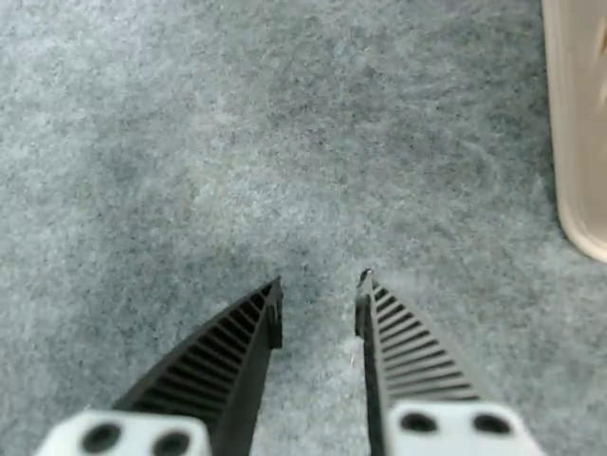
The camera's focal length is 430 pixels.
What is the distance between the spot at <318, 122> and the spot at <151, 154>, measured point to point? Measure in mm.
The distance is about 73 mm.
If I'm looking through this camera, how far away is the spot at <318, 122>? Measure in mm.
172 mm from the camera.
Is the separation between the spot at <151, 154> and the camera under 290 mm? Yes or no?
yes
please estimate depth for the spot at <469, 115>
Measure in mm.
Close to 160 mm.
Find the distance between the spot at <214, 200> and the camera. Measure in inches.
Estimated at 6.8 in.
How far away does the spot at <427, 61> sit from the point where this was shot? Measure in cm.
16.9 cm.
